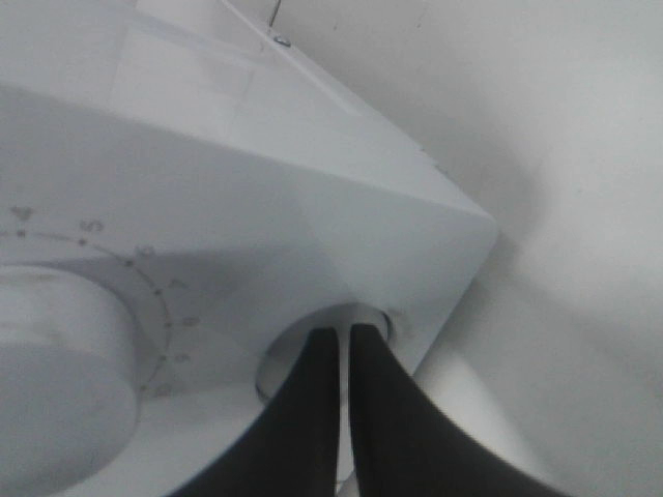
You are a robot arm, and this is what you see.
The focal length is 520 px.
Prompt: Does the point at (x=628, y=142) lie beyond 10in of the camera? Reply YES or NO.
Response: NO

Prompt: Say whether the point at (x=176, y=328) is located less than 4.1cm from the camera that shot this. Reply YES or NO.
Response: NO

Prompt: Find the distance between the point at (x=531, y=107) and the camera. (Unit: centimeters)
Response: 14.5cm

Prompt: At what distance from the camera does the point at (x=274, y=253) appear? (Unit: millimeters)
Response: 98mm

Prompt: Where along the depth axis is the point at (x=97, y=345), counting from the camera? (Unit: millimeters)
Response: 76mm

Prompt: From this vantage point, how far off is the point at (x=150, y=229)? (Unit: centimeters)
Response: 8.6cm

